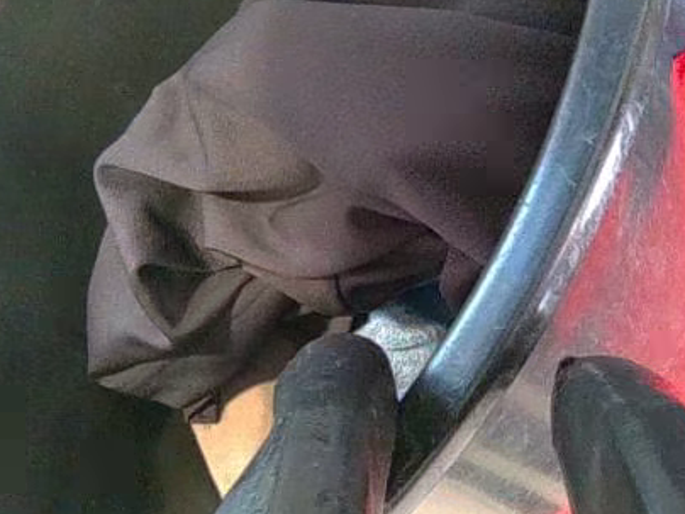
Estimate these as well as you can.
### From where this photo was taken, how far away is the spot at pixel (441, 374)? In inches, please.
3.9 inches.

### What's the depth to the spot at pixel (297, 145)? In inches, please.
7.1 inches.

### Identify the one closer to the camera: the spot at pixel (116, 491) or the spot at pixel (285, 258).
The spot at pixel (285, 258).

### So how far away from us is the spot at pixel (70, 51) in this picture? In inches, please.
12.2 inches.

### For this image, is the camera closer to the spot at pixel (528, 199) or not, when compared with the spot at pixel (77, 50)? (Y/N)
Y.

### how far between the spot at pixel (285, 258) and the spot at pixel (441, 374)
In inches, please.
5.1 inches.

